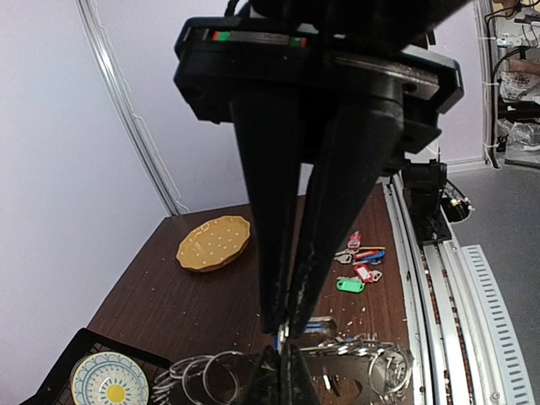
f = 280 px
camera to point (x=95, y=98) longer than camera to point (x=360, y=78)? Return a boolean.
true
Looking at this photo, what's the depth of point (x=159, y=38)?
63.9 cm
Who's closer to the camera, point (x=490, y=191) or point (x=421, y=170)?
point (x=421, y=170)
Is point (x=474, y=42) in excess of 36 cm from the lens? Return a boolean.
true
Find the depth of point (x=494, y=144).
59.5 cm
